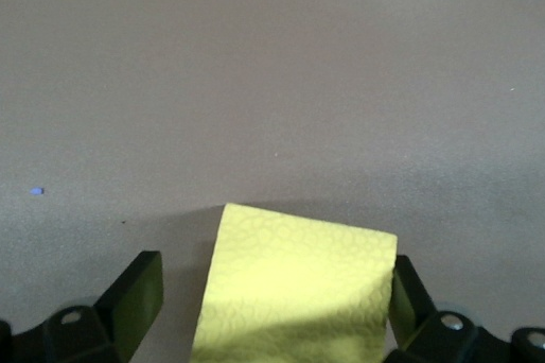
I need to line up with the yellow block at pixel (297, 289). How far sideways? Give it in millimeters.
right by 10 mm
